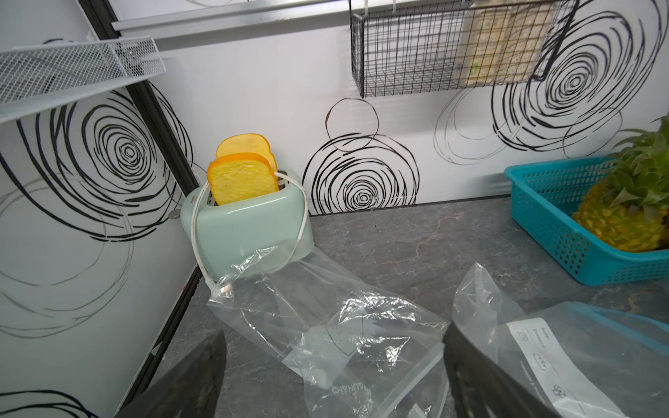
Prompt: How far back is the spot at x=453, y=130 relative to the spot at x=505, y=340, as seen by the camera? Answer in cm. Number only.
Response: 27.1

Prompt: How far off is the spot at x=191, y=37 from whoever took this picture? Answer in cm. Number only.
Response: 43.3

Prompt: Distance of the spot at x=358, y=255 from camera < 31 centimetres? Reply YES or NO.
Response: NO

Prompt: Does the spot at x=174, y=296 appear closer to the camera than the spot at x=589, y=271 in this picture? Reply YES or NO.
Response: NO

